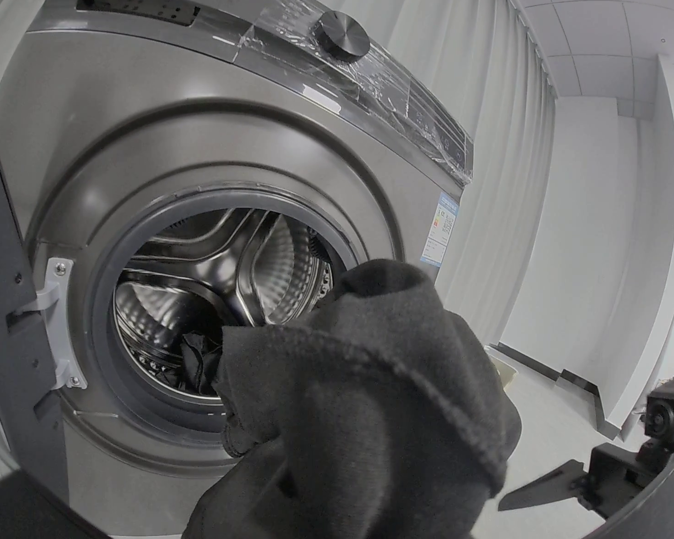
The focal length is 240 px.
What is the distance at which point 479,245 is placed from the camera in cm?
125.8

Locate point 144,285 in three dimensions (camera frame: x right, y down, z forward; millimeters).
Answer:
(-388, 28, 405)

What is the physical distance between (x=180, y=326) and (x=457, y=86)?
53.08 inches

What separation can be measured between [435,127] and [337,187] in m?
0.17

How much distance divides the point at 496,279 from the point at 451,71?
138.5 cm

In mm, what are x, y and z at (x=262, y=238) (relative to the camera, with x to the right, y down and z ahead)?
(-163, -67, 505)

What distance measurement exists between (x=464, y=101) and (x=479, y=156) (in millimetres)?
293

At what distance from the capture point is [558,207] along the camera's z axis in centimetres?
173.0

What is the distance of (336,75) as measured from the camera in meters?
0.20

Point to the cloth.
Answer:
(373, 427)

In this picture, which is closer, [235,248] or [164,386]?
[164,386]

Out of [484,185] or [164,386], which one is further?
[484,185]

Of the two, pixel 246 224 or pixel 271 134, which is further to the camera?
pixel 246 224

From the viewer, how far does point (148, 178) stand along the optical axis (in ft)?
0.52

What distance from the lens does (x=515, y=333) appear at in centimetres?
193.2

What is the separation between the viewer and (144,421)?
195mm

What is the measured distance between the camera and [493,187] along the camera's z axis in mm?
1196

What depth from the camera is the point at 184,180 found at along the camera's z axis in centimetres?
17.2
